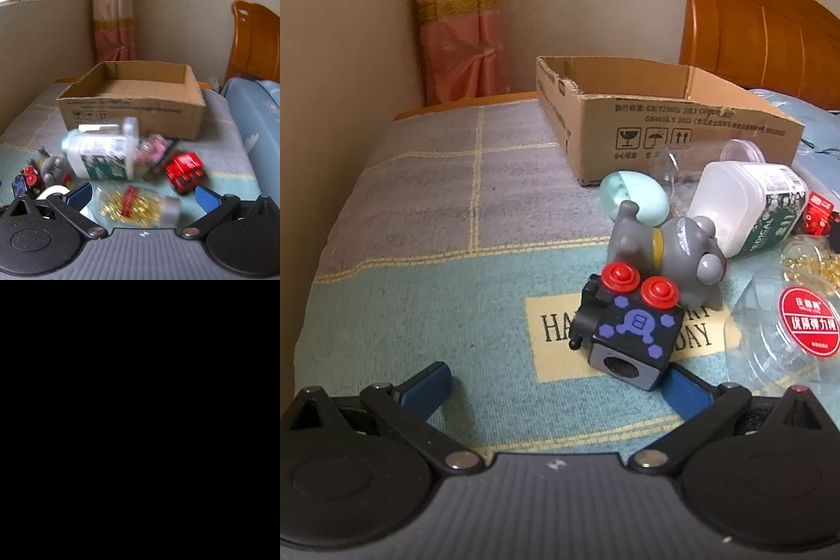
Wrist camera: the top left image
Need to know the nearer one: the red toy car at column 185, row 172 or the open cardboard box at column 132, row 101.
the red toy car

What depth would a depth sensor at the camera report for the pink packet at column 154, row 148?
238 millimeters

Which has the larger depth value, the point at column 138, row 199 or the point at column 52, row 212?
the point at column 138, row 199

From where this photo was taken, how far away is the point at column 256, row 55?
769 millimeters

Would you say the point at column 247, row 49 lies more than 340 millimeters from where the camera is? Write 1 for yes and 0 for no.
1

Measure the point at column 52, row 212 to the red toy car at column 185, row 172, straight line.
169 millimeters

